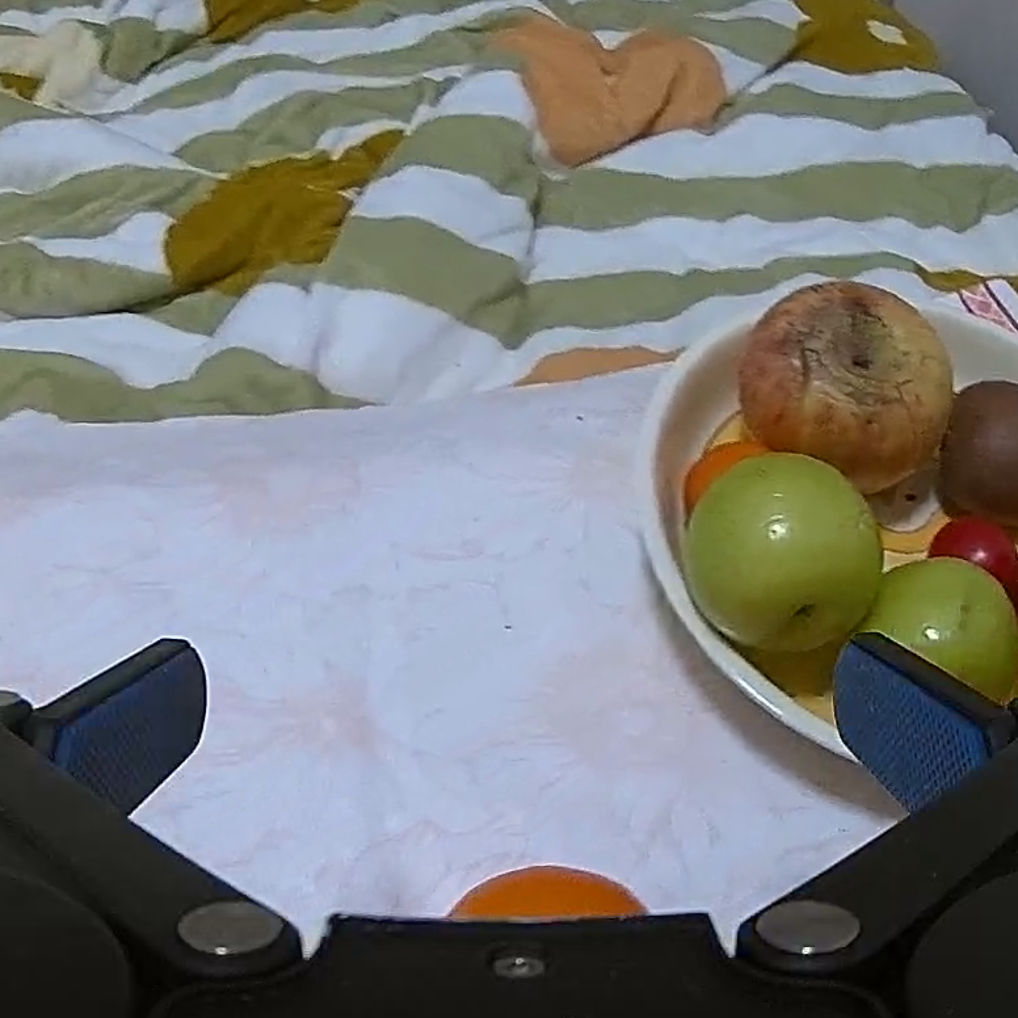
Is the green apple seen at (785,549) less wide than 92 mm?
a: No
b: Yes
b

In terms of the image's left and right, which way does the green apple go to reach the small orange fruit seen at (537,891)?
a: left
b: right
a

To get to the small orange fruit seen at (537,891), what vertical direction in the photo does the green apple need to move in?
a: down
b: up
a

